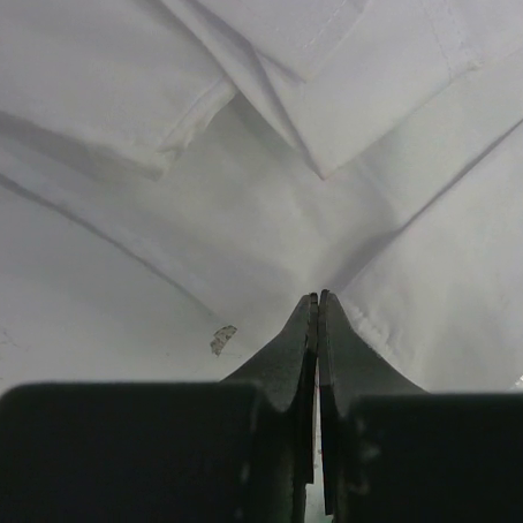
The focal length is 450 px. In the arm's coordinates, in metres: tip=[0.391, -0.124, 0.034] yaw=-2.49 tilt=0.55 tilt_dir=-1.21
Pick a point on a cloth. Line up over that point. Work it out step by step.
Cloth: pixel (77, 57)
Where the gripper would land: (309, 278)
Offset right in the image: about -0.061 m
Offset up in the image: about 0.075 m
Image right, in the arm's axes = (cos(yaw), sin(yaw)) = (cos(-2.49), sin(-2.49)) = (-0.795, -0.606)
Image up, in the arm's axes = (-sin(yaw), cos(yaw)) = (0.606, -0.795)
Move = offset right * image right + offset up * image up = -0.061 * (-0.795, -0.606) + 0.075 * (0.606, -0.795) = (0.094, -0.023) m
Target = tip + move = (0.391, -0.124) + (0.094, -0.023) = (0.485, -0.147) m
Distance to move = sqrt(0.094^2 + (-0.023)^2) = 0.097 m
Lined up to begin with (within 0.02 m)? 0.097 >= 0.02, so no
